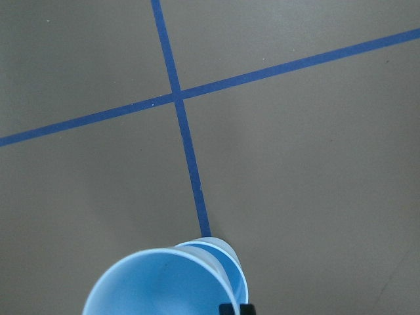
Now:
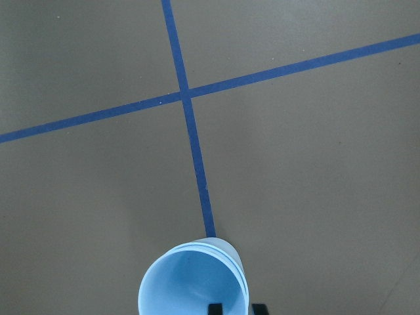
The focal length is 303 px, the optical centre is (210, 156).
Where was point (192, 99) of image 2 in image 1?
[184, 100]
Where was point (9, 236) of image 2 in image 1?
[3, 242]
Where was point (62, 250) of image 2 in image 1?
[57, 254]
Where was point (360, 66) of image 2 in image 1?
[349, 65]
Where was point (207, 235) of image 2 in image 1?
[202, 235]
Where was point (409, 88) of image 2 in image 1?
[397, 85]
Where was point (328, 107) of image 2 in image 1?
[319, 105]
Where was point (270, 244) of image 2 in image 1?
[265, 242]
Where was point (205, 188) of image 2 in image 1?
[200, 188]
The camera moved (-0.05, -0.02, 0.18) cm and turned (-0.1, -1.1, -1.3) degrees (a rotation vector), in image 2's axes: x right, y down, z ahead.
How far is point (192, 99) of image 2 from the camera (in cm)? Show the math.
Match in image 1: (184, 100)
Lens distortion: small
Without the rotation = (184, 100) rotated by (0.1, 1.1, 1.3) degrees = (191, 99)
Parallax in x = 191 - 192 = -1 px, too small to triangulate
Estimated depth ~ 32.7 cm
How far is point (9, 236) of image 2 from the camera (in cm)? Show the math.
Match in image 1: (3, 242)
Lens distortion: small
Without the rotation = (3, 242) rotated by (0.1, 1.1, 1.3) degrees = (10, 236)
Parallax in x = 10 - 9 = 1 px, too small to triangulate
Estimated depth ~ 34.3 cm
